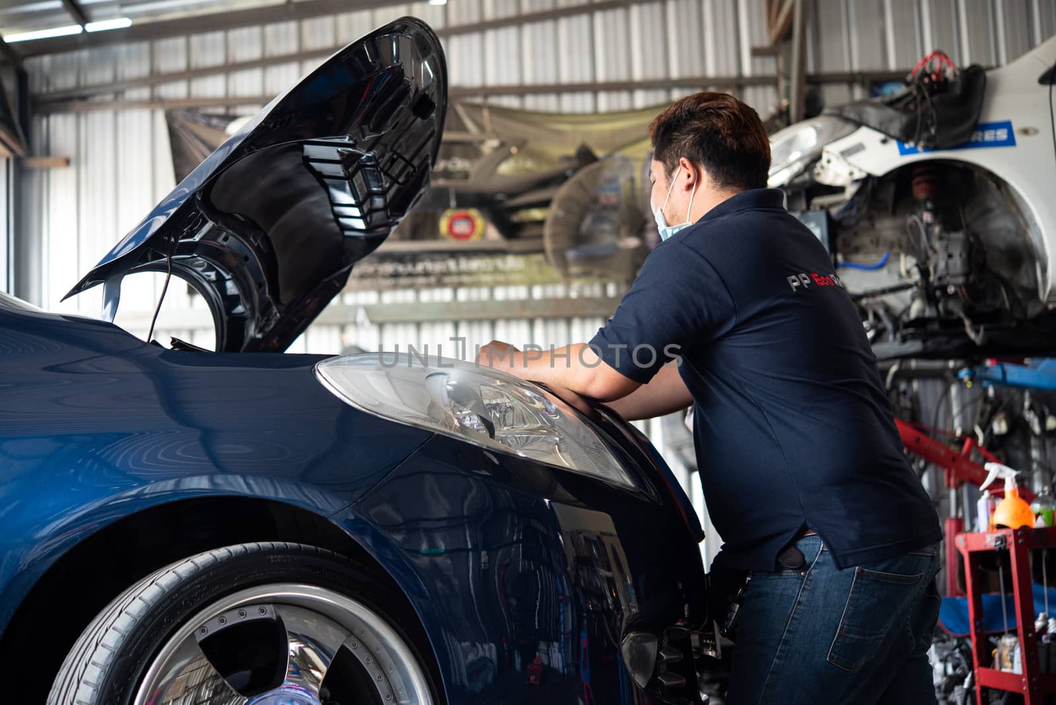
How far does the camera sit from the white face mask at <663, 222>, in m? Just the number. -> 2.424
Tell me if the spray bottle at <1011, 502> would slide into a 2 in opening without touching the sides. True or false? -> false
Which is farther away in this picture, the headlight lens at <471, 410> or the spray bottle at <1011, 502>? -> spray bottle
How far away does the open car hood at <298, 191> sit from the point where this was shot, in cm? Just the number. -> 264.2
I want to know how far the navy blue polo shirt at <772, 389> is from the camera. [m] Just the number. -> 2.101
